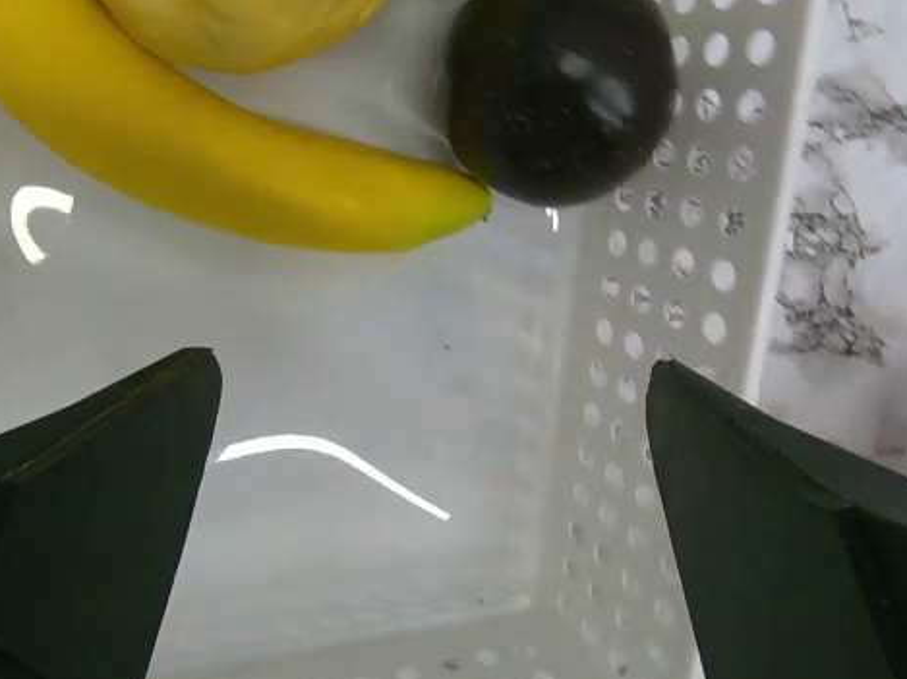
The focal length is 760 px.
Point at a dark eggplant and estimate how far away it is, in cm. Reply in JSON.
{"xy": [557, 53], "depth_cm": 17.9}
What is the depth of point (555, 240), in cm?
26.1
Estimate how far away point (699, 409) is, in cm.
11.5
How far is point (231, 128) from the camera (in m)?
0.182
